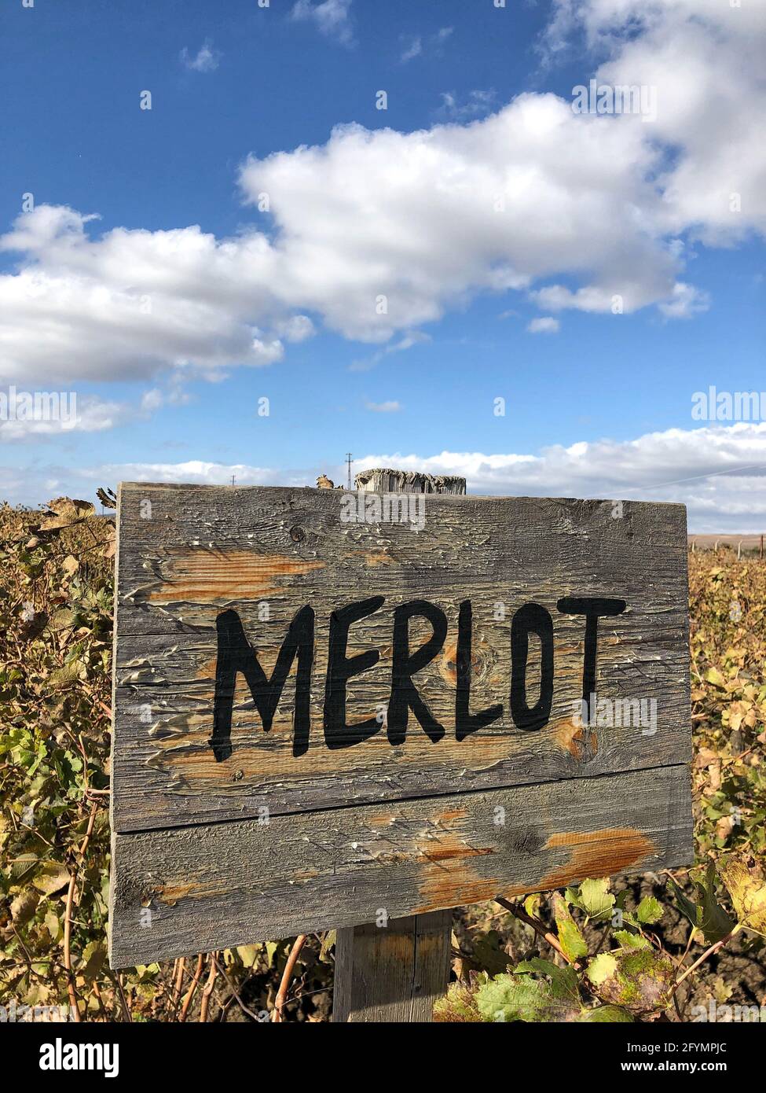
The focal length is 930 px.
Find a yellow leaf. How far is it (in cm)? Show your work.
Position in the image: (745, 894)
Opposite edges: (730, 858), (763, 933)
Size in pixels = √((763 - 730)² + (933 - 858)²) = 82 px
Physical size ≈ 7.6 cm
Distance from the camera = focal length × physical size / size in pixels = 930 × 7.6 / 82 = 86.2 cm
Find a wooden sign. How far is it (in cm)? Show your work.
Position in the image: (386, 706)
Opposite edges: (115, 754), (687, 653)
Size in pixels = √((687 - 115)² + (754 - 653)²) = 581 px
Physical size ≈ 53.3 cm
Distance from the camera = focal length × physical size / size in pixels = 930 × 53.3 / 581 = 85.3 cm
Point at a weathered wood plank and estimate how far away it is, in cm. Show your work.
Position in the image: (385, 858)
Opposite edges: (114, 902), (690, 815)
Size in pixels = √((690 - 114)² + (902 - 815)²) = 583 px
Physical size ≈ 53.3 cm
Distance from the camera = focal length × physical size / size in pixels = 930 × 53.3 / 583 = 85.0 cm
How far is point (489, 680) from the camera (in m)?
0.905
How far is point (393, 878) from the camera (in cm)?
85.8
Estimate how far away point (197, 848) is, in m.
0.789
